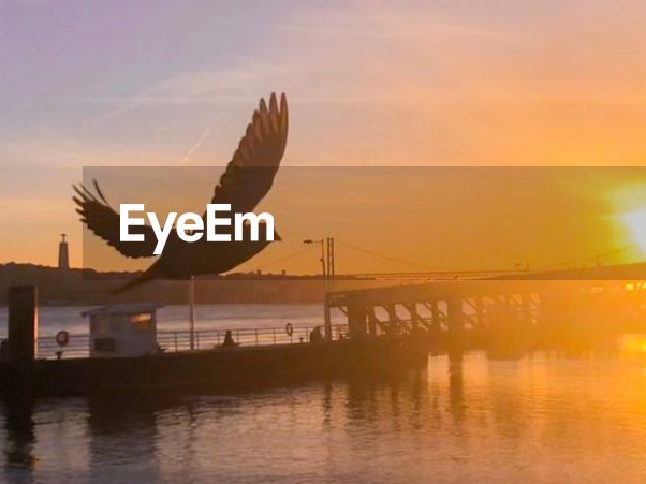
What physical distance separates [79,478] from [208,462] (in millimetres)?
6276

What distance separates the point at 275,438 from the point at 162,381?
2207 cm

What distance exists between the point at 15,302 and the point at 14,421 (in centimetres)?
1223

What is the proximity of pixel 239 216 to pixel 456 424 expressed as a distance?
1883 cm

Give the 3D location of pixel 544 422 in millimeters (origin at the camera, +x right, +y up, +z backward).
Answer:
(13417, -10959, -64037)

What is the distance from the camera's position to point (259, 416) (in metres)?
64.6

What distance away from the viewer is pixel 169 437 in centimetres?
5517

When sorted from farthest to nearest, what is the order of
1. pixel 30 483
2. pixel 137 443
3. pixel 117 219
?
pixel 117 219
pixel 137 443
pixel 30 483

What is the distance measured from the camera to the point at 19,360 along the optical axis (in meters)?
72.1

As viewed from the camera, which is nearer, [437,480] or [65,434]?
[437,480]

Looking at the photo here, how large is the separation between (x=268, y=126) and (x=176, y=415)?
65.1 feet

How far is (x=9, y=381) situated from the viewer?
71.5 metres

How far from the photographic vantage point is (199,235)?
204 ft

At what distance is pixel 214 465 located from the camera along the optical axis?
46.3m

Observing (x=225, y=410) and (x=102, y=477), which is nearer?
(x=102, y=477)

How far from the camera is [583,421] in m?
64.5

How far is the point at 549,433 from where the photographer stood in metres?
58.9

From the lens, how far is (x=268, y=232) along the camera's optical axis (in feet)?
212

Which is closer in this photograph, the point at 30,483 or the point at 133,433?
the point at 30,483

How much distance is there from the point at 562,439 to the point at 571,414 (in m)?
12.4

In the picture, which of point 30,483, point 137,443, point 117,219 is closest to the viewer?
point 30,483

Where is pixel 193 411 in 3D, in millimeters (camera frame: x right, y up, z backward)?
(-8311, -10879, -66782)

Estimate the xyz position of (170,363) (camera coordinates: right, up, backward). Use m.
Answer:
(-11.22, -8.89, -76.16)
